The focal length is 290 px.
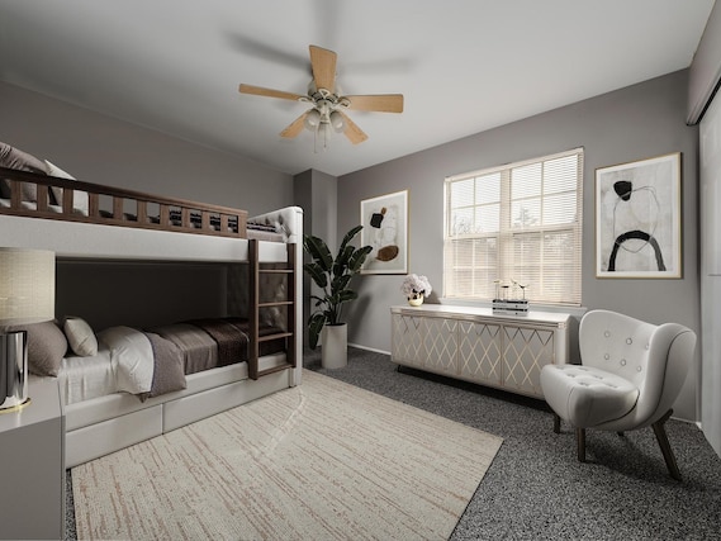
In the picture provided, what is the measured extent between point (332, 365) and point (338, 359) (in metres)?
0.10

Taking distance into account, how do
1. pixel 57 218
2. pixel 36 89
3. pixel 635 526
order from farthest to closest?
pixel 36 89 → pixel 57 218 → pixel 635 526

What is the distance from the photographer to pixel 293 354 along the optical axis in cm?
279

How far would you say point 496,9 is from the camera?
1.70 meters

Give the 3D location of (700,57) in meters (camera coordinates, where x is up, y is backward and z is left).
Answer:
(1.41, -1.87, -2.25)

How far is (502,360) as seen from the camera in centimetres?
252

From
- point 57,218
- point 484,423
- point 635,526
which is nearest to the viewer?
point 635,526

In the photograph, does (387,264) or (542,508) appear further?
(387,264)

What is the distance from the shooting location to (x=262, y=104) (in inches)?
106

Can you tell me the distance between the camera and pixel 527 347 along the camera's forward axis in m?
2.40

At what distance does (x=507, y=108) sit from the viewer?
274 centimetres

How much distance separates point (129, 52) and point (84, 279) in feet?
6.85

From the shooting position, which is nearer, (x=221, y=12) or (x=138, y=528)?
(x=138, y=528)

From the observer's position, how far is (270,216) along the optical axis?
10.1 feet

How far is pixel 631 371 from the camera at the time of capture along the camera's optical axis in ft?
5.75

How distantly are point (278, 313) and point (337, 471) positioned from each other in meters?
1.68

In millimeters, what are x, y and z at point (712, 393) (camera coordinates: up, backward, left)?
(-819, -1884, -2347)

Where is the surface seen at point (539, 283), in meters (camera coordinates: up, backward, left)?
(-0.13, -2.85, -1.79)

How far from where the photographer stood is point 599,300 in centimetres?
250

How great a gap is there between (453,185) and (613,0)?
6.40 feet

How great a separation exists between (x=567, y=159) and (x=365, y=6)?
7.30 feet

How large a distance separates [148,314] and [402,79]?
3.49 m

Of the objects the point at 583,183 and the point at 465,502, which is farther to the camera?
the point at 583,183
